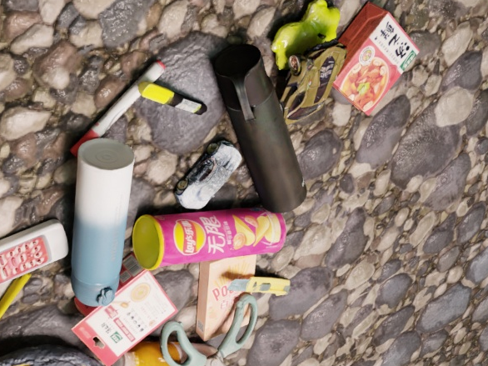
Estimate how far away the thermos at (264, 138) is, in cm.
97.7
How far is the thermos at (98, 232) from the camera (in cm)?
91.4
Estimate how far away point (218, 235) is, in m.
1.000
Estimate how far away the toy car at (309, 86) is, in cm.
97.4
